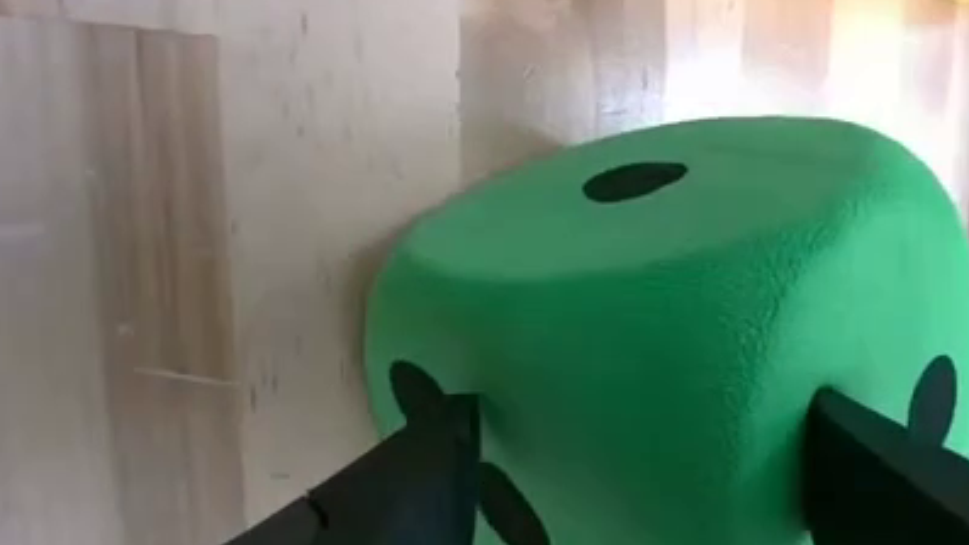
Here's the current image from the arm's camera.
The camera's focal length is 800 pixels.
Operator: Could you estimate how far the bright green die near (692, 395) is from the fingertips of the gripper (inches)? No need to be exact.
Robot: 1 inch
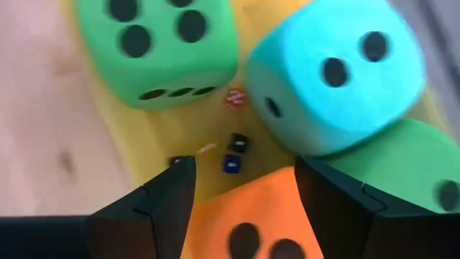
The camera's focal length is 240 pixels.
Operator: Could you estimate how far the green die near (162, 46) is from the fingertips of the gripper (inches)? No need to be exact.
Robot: 3 inches
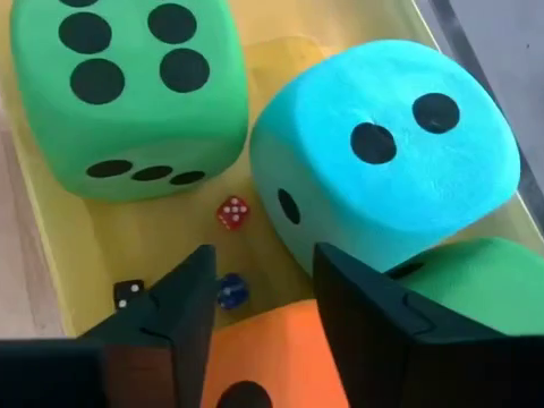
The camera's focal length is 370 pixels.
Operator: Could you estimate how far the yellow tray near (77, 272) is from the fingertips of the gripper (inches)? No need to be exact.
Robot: 5 inches
